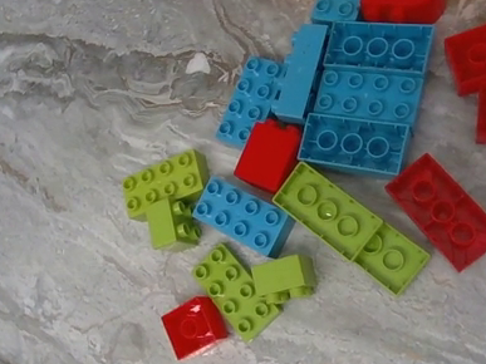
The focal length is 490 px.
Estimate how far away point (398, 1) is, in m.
0.299
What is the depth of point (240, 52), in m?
0.370
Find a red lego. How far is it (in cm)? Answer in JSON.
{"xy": [428, 195], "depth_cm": 28.2}
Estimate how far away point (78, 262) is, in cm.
39.5
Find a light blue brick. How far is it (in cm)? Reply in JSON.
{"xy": [256, 92], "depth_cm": 33.3}
